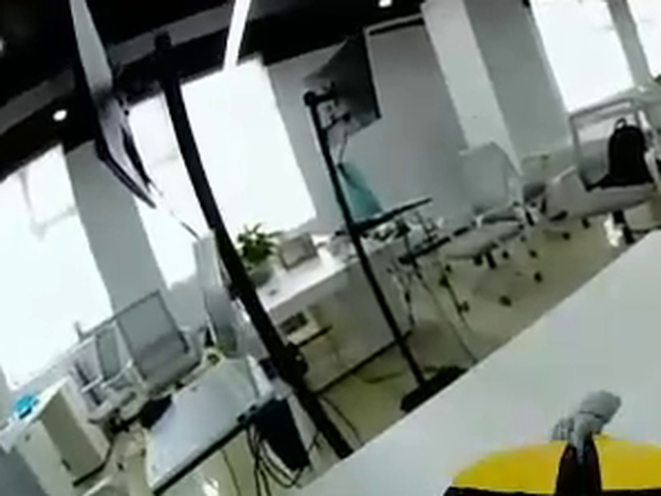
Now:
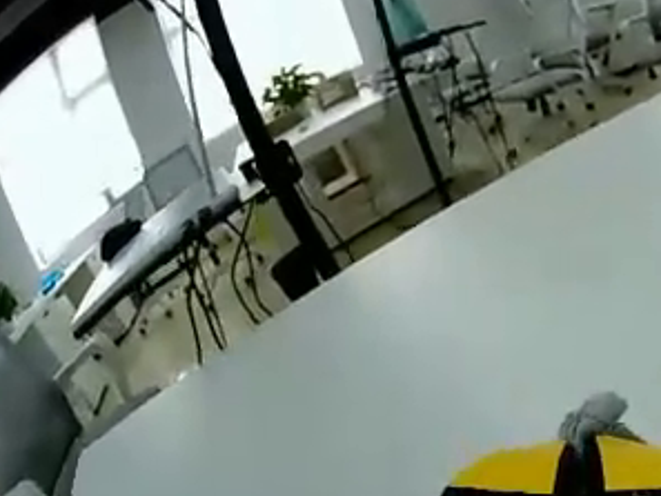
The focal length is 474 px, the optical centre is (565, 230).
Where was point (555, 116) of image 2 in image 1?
[501, 267]
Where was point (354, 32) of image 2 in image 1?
[307, 185]
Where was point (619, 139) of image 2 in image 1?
[545, 342]
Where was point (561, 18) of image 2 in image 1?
[500, 175]
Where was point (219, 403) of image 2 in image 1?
out of view
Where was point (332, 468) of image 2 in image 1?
out of view
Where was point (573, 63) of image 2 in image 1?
[513, 216]
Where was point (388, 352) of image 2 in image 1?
out of view
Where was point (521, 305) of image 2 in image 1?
hidden
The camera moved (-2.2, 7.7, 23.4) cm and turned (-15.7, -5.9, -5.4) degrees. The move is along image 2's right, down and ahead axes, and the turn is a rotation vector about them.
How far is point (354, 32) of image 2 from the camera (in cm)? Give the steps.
Match in image 1: (307, 185)
Lens distortion: too large to triangulate
Depth by eye ≈ 382.7 cm
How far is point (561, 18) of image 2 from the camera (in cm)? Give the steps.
Match in image 1: (500, 175)
Lens distortion: too large to triangulate
Depth by eye ≈ 297.3 cm
